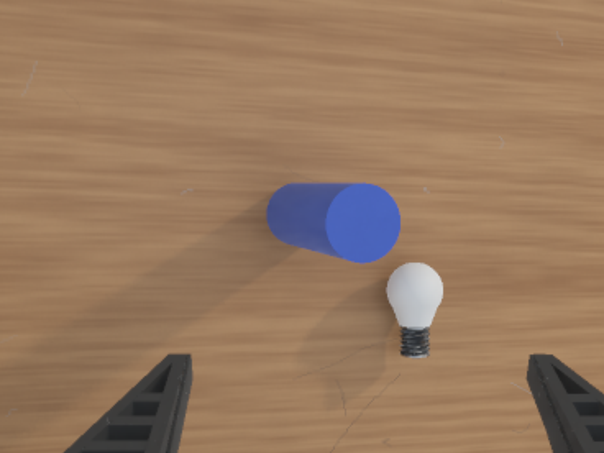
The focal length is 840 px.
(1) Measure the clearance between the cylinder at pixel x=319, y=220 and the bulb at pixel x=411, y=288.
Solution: 0.03 m.
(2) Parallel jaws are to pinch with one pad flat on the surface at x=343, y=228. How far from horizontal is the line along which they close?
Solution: 90 deg.
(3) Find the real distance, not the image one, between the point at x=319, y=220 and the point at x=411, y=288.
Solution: 0.07 m.
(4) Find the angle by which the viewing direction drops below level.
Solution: 73 deg.
